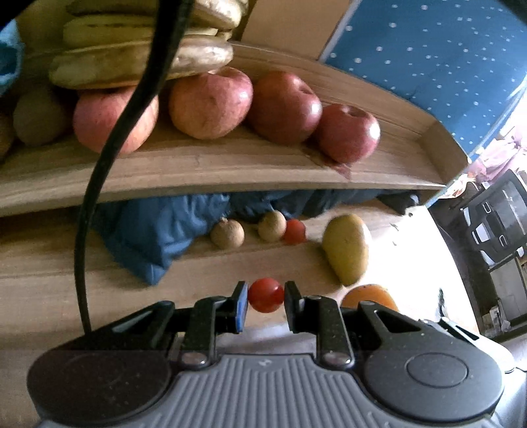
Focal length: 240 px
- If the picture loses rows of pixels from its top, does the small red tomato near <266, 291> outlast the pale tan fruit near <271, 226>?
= yes
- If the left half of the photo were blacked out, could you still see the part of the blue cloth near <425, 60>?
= yes
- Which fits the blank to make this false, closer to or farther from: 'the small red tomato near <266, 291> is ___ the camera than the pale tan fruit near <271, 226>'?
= farther from
